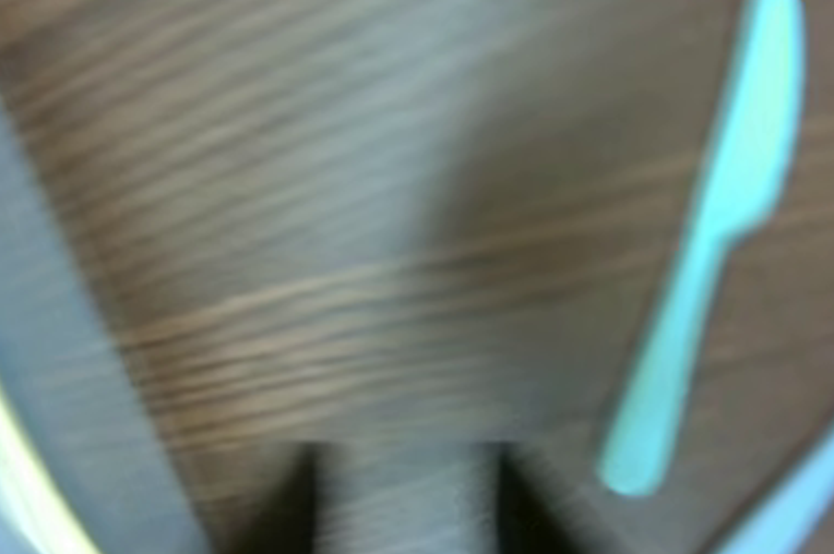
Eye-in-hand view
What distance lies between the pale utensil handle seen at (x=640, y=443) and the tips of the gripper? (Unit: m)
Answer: Around 0.182 metres.
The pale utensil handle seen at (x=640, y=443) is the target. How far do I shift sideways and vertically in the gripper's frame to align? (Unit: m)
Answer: Right: 0.087 metres, then down: 0.103 metres.
